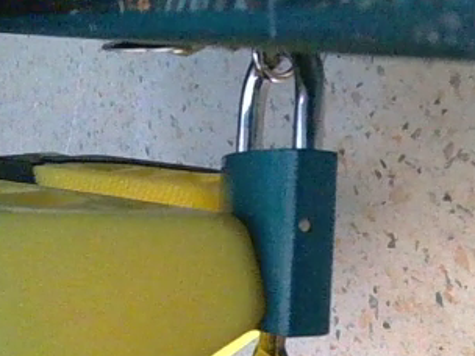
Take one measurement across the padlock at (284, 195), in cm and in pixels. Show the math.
Physical size ≈ 1.6 cm
Endpoints: (227, 195), (335, 195)
Apparent size = 335 - 227 = 108 px
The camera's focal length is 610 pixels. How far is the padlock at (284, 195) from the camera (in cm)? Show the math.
Depth = focal length * physical size / apparent size = 610 * 1.6 / 108 = 9.0 cm
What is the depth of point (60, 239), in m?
0.074
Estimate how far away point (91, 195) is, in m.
0.098
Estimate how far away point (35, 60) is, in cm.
36.1
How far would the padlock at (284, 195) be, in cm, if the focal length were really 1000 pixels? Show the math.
Depth = focal length * physical size / apparent size = 1000 * 1.6 / 108 = 14.8 cm
